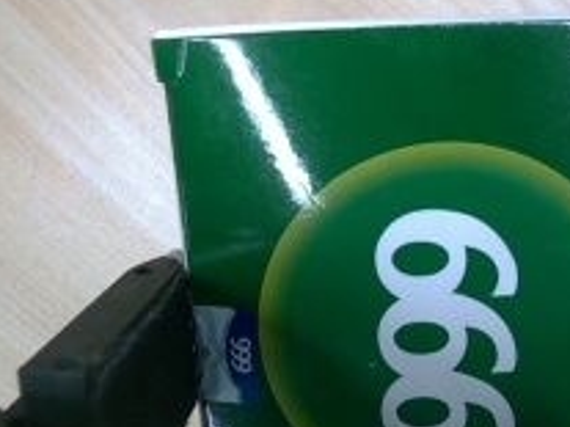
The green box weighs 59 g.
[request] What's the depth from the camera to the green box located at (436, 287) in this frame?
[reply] 80 millimeters
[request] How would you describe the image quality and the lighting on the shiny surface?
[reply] The image is slightly soft and low in resolution, with a bright streak of glare on the glossy surface.
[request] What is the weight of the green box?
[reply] 59 g
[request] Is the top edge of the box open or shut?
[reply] Shut
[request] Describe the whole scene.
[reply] A glossy green box with large pale digits inside a yellow-edged circle fills much of the view. It is on a light wood-grain surface, and a dark gripper finger reaches in from the lower left beside a small blue label on the box.
